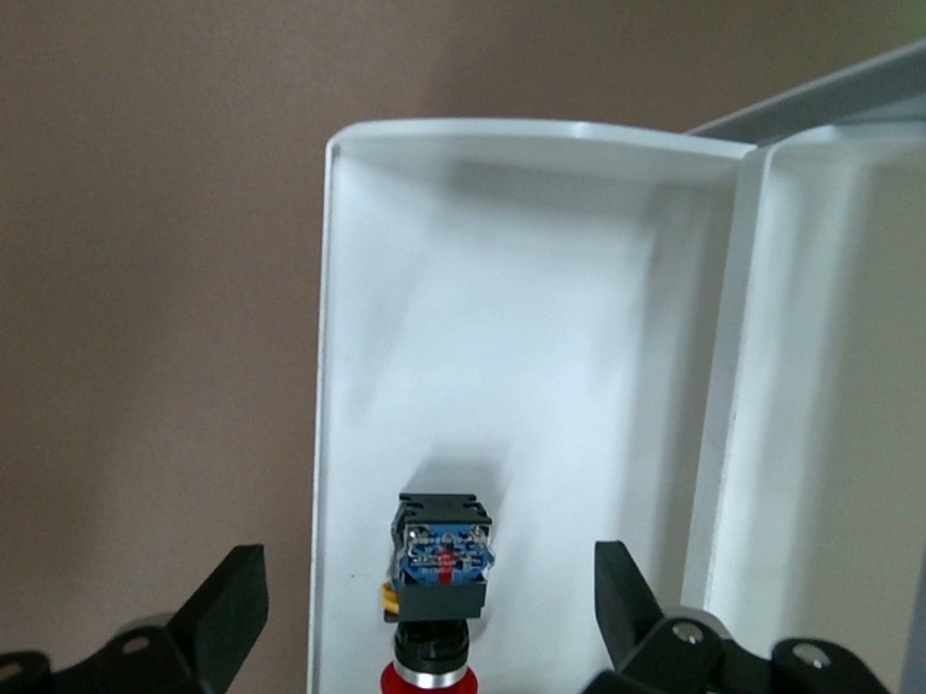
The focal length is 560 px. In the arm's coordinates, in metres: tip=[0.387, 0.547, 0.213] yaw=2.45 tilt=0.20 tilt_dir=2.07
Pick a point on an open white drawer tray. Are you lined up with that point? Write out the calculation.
Open white drawer tray: at (507, 289)
Going straight down, the gripper lands at: (408, 467)
Offset right in the picture ≈ 0.042 m
Offset up in the picture ≈ 0.070 m
Picture right, in the arm's axes = (cos(yaw), sin(yaw)) = (cos(2.45), sin(2.45)) = (-0.770, 0.638)
Picture up, in the arm's axes = (-sin(yaw), cos(yaw)) = (-0.638, -0.770)
Move = offset right × picture right + offset up × picture up = 0.042 × (-0.770, 0.638) + 0.070 × (-0.638, -0.770) = (-0.077, -0.027) m
Target = tip + move = (0.387, 0.547) + (-0.077, -0.027) = (0.310, 0.520) m
Distance to move = √((-0.077)² + (-0.027)²) = 0.082 m
Lined up (within 0.02 m)? 0.082 ≥ 0.02, so no
